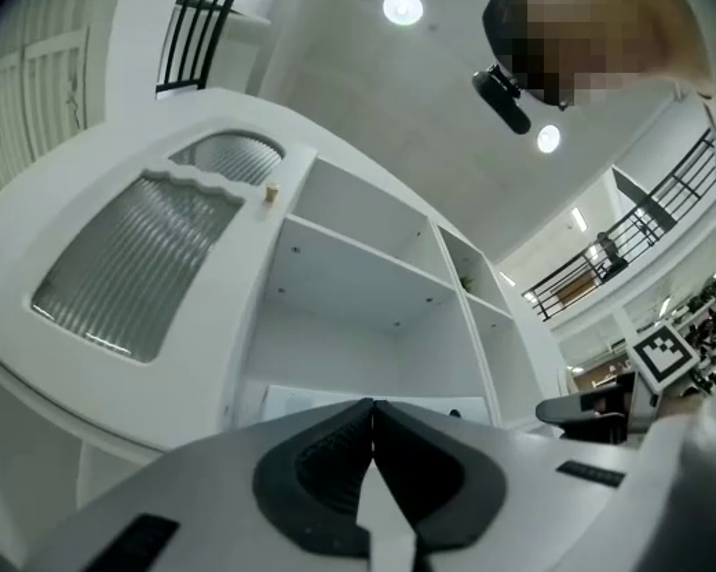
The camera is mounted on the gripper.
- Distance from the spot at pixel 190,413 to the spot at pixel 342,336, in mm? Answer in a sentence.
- A straight line from the spot at pixel 342,336 to the spot at pixel 190,413 would be 406 mm long.
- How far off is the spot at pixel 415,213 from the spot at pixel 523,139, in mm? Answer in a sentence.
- The distance from the spot at pixel 523,139 to the spot at pixel 415,213 is 3360 mm.
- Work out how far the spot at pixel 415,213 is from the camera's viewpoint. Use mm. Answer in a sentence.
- The photo places the spot at pixel 415,213 at a depth of 637 mm.
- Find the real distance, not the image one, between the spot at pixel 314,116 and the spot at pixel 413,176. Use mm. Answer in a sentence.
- Going straight from the spot at pixel 314,116 to the spot at pixel 413,176 covers 1900 mm.
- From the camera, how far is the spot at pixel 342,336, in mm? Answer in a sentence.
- The spot at pixel 342,336 is at a depth of 511 mm.
